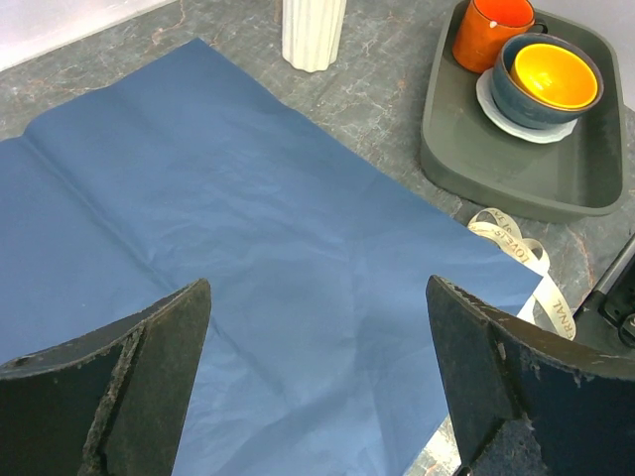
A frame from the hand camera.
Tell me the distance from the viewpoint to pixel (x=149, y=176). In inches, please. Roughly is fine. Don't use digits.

Eighteen inches.

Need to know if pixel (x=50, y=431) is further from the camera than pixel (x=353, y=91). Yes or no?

No.

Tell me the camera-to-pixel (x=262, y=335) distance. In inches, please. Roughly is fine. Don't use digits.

Fifteen inches.

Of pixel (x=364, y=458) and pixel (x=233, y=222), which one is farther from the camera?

Pixel (x=233, y=222).

